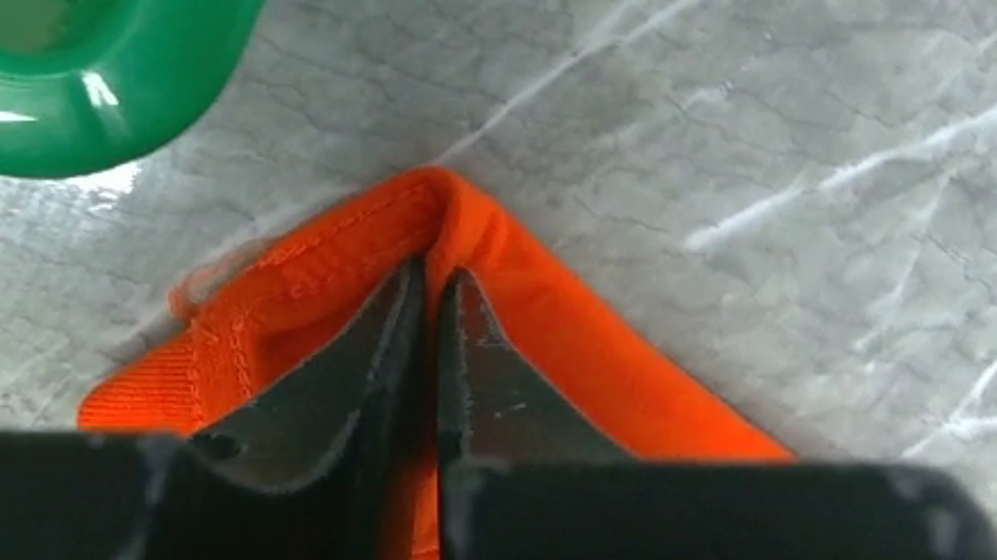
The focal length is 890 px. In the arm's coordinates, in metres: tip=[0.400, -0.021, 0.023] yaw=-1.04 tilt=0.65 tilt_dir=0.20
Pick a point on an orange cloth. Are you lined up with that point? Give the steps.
Orange cloth: at (283, 310)
Spot straight below the gripper: (423, 265)
Offset right in the image ≈ -0.026 m
Offset up in the image ≈ -0.005 m
Image right, in the arm's axes = (cos(yaw), sin(yaw)) = (cos(-1.04), sin(-1.04)) = (0.506, -0.862)
Image up, in the arm's axes = (-sin(yaw), cos(yaw)) = (0.862, 0.506)
Move = offset right × image right + offset up × image up = -0.026 × (0.506, -0.862) + (-0.005) × (0.862, 0.506) = (-0.017, 0.020) m
Target = tip + move = (0.400, -0.021) + (-0.017, 0.020) = (0.383, -0.001) m
Distance to move = √((-0.017)² + 0.020²) = 0.026 m
Lined up (within 0.02 m)? 0.026 ≥ 0.02, so no
